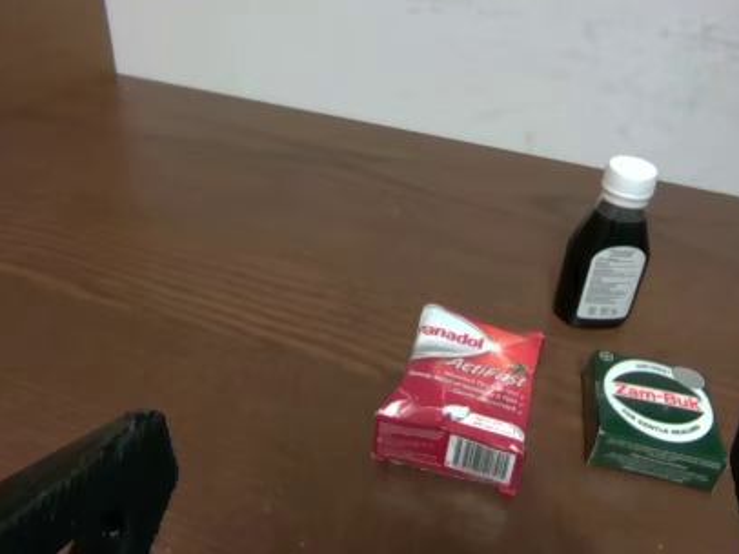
Camera-wise, the red Panadol packet or the white cap, which is closer? Reply in plain English.

Of the red Panadol packet and the white cap, nearest the camera position is the red Panadol packet.

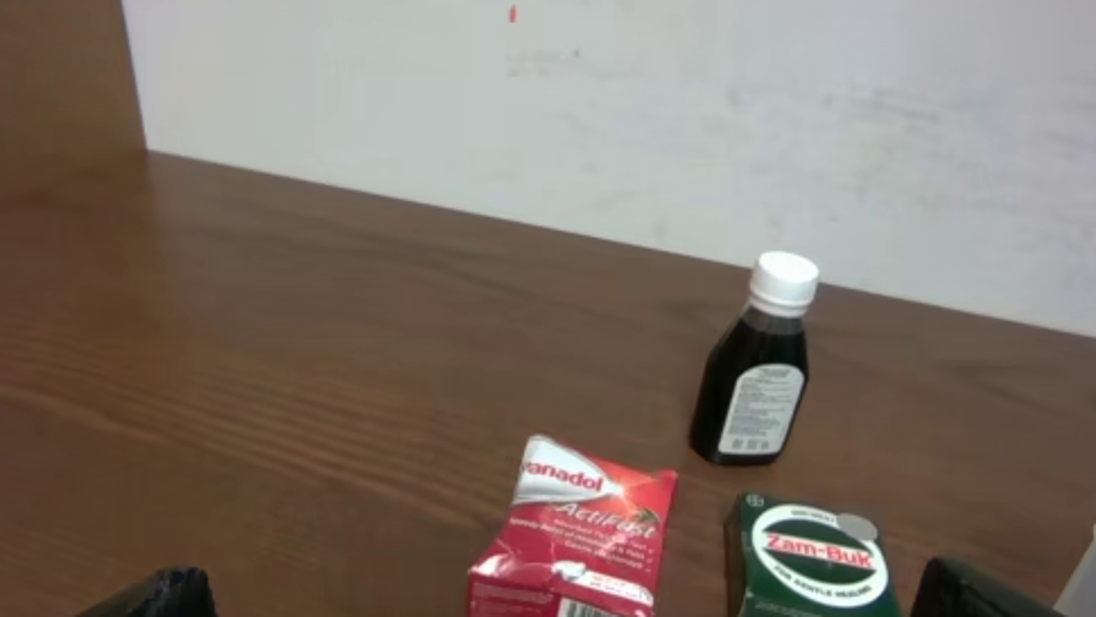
Camera-wise, the red Panadol packet or the white cap, which is closer? Reply in plain English.

Of the red Panadol packet and the white cap, nearest the camera position is the red Panadol packet.

